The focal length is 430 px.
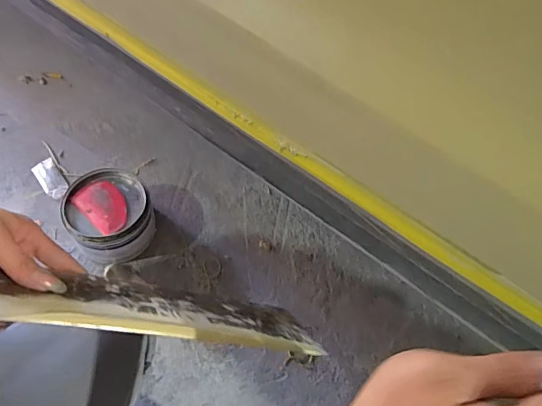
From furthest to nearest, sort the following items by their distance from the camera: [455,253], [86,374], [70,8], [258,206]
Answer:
[258,206], [86,374], [70,8], [455,253]

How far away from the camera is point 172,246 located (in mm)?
822

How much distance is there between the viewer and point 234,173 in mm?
919

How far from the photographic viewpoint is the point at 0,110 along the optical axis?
3.015 ft

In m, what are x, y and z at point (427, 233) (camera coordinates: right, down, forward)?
(0.118, 0.023, 0.333)

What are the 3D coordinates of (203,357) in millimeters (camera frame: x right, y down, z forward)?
(-116, 265, 733)

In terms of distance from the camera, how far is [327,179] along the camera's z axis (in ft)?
1.182

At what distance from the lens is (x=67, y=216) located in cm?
73.5

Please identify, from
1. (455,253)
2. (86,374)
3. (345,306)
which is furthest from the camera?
(345,306)

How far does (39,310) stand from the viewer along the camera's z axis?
30.7cm

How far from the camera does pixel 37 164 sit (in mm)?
864

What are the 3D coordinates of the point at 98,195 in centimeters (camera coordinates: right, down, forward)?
(-31.0, -1.3, 75.7)

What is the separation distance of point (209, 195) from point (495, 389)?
0.708 m

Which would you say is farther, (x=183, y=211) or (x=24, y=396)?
(x=183, y=211)

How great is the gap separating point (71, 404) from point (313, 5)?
0.422m

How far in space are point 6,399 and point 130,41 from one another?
0.363m

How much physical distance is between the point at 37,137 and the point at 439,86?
0.870 metres

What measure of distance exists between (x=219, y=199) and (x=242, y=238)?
0.322ft

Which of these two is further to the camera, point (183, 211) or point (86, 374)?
point (183, 211)

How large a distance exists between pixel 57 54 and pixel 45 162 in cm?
30.4

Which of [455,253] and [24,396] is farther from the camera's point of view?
[24,396]

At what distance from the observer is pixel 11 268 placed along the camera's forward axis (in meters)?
0.323

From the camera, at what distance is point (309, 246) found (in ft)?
2.841
